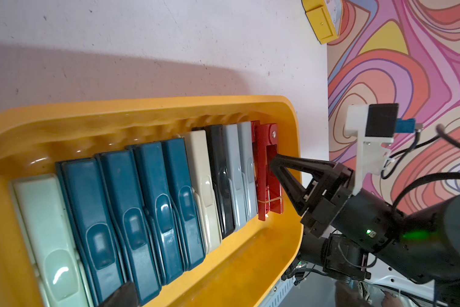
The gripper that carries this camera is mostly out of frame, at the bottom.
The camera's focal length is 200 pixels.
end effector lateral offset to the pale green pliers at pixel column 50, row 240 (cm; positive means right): -12.5
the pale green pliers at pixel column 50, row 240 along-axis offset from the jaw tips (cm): 4.5
